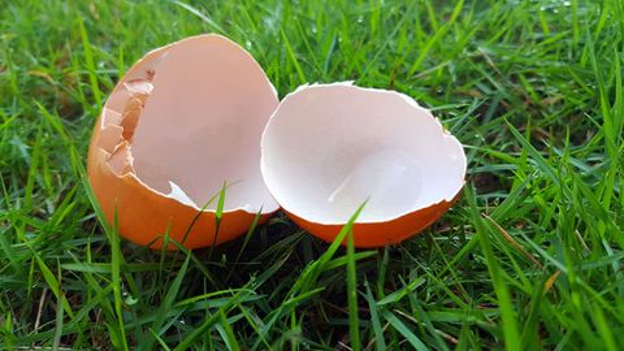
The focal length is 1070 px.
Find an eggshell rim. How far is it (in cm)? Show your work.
Position in the image: (362, 89)
Opposite edges: (260, 141), (466, 167)
Size in pixels = sqrt((466 - 260)**2 + (167 - 141)**2) = 208 px
True size ~ 4.2 cm
Distance = focal length * true size / size in pixels = 1070 * 4.2 / 208 = 21.6 cm
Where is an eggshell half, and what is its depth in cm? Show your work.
Position in the image: (183, 144)
Opposite edges: (150, 243), (220, 38)
Size in pixels = sqrt((220 - 150)**2 + (243 - 38)**2) = 217 px
True size ~ 4.6 cm
Distance = focal length * true size / size in pixels = 1070 * 4.6 / 217 = 22.7 cm
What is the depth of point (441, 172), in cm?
21.5
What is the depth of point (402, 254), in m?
0.21
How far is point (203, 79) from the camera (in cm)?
23.4
